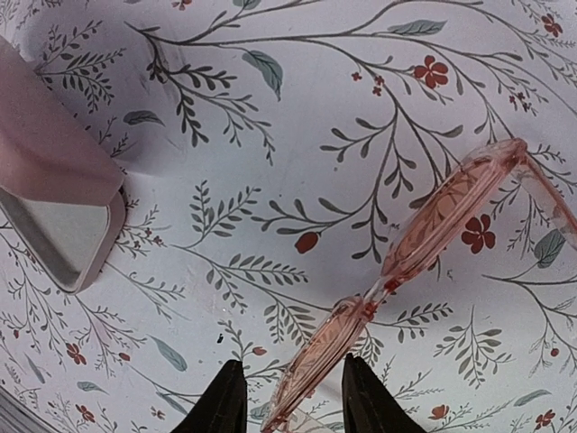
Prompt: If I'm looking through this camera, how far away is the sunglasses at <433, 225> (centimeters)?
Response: About 12.3 cm.

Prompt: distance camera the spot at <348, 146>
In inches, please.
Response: Maybe 4.9 in.

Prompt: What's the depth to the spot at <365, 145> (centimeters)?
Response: Around 12.4 cm.

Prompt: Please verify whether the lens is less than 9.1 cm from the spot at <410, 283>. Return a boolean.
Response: false

